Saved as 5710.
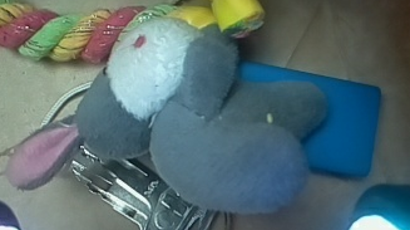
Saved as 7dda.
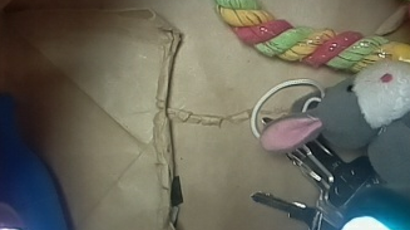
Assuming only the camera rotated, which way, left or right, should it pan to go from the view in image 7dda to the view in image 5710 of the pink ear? right
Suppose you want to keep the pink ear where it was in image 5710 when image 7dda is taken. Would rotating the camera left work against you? yes
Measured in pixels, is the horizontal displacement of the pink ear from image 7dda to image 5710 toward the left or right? left
